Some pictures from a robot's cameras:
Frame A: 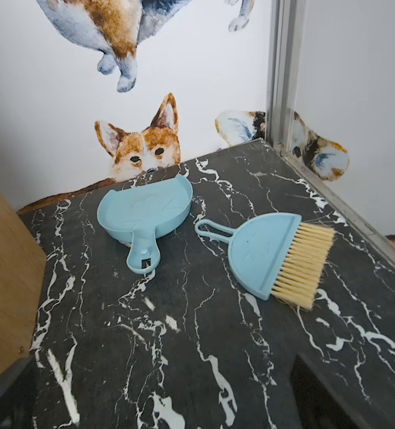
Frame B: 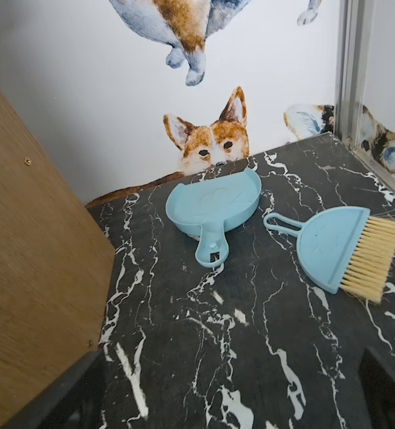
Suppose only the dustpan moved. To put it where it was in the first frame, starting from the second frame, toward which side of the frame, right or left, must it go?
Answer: Left
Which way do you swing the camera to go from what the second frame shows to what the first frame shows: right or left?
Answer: Right
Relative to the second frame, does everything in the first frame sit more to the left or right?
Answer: Left
